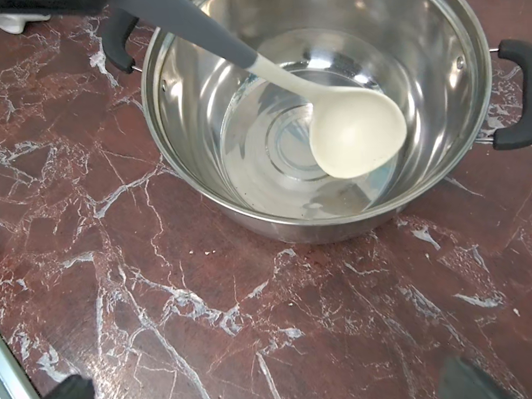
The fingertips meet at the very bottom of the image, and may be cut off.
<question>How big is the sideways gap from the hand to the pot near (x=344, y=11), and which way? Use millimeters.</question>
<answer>75 mm to the right</answer>
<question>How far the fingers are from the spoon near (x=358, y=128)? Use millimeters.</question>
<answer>around 234 mm</answer>
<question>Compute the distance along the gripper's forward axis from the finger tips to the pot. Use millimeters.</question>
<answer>around 323 mm</answer>
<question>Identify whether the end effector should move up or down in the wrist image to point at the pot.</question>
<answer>up</answer>
